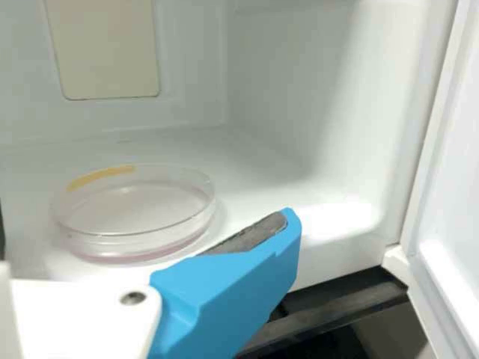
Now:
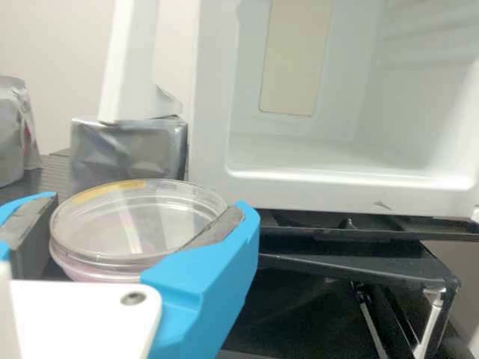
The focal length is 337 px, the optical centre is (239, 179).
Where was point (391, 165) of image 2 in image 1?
[265, 179]
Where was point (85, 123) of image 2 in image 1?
out of view
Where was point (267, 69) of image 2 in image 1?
[59, 28]
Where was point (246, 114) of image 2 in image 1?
[46, 108]
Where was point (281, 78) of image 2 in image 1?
[90, 42]
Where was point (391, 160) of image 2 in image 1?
[268, 164]
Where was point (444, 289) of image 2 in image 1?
out of view
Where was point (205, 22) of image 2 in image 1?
out of view
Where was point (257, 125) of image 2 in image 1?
[70, 121]
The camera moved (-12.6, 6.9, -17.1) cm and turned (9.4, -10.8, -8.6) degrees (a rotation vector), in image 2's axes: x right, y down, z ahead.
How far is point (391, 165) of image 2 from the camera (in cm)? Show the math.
Match in image 1: (265, 179)
Lens distortion: small
Without the rotation = (265, 179) rotated by (-9.4, 10.8, 8.6) degrees = (327, 245)
Shift in y = 245 − 165 = 80 px
Pixels from centre = 245 − 179 = 66 px
Depth = (focal length × move down − pixels from centre × move ahead) ÷ shift = (337 × 6.9 − 66 × (-17.1)) ÷ 80 = (2325.3 − (-1128.6)) ÷ 80 = 3453.9 ÷ 80 = 43.2 cm
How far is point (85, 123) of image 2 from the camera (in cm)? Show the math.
Match in image 1: out of view, so can't triangulate
Depth by eye ≈ 29.0 cm
